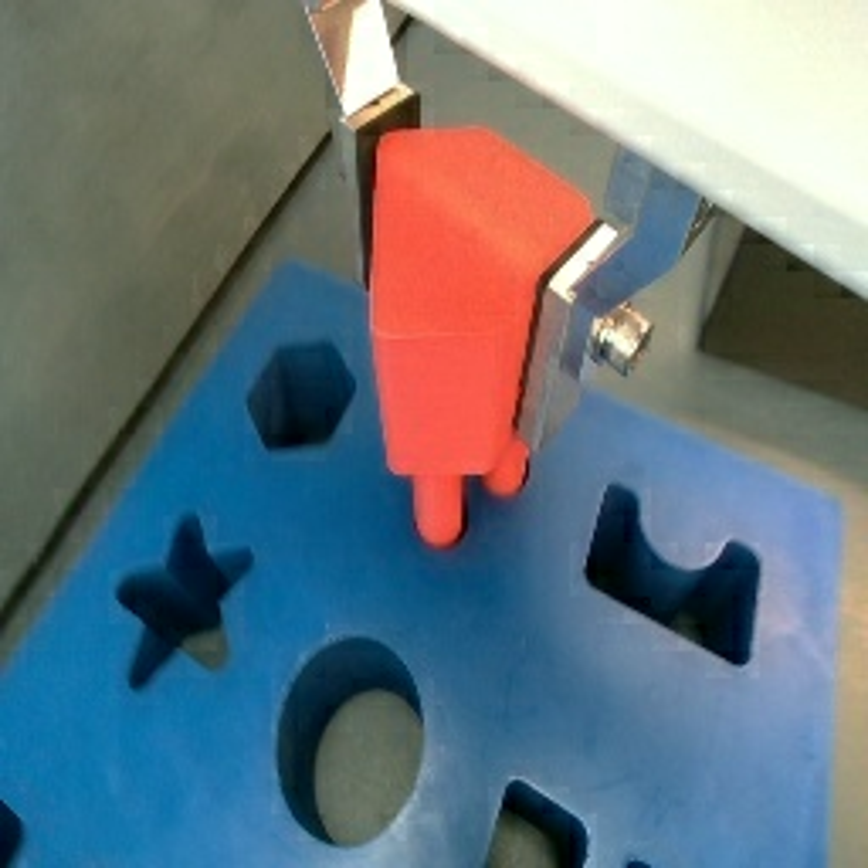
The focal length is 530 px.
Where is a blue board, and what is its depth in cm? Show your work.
Location: (635, 649)
Edge pixels: (76, 567), (835, 567)
Size in pixels = 835 − 76 = 759 px
True size ≈ 24.5 cm
Depth = focal length × true size / size in pixels = 530 × 24.5 / 759 = 17.1 cm
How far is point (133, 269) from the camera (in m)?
0.258
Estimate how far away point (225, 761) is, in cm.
14.9
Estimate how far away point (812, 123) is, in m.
0.061
